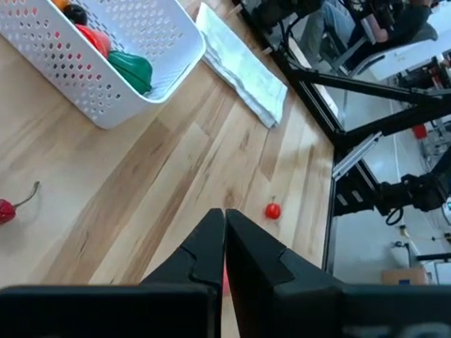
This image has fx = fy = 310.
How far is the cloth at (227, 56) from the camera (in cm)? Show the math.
True size ≈ 23.3 cm
Edges: (195, 22), (282, 113)
Size in the image = √((282 - 195)² + (113 - 22)²) = 126 px
Depth = focal length · true size / size in the image = 310 · 23.3 / 126 = 57.3 cm
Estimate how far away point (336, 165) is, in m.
0.728
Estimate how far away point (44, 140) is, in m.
0.271
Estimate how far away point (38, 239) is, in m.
0.244
